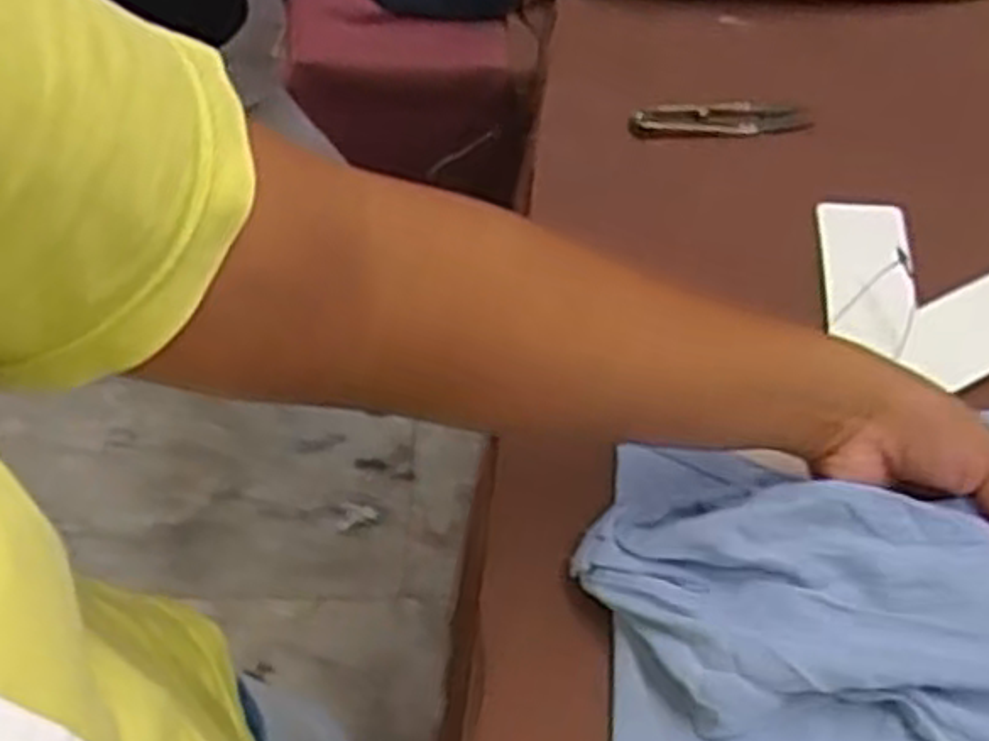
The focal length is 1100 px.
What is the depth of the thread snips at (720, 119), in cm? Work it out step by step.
Edge pixels: (628, 119), (811, 120)
True span ≈ 10.6 cm
Span in the image = √((811 − 628)² + (120 − 119)²) = 183 px
Distance from the camera = focal length × true span ÷ span in the image = 1100 × 10.6 ÷ 183 = 63.7 cm
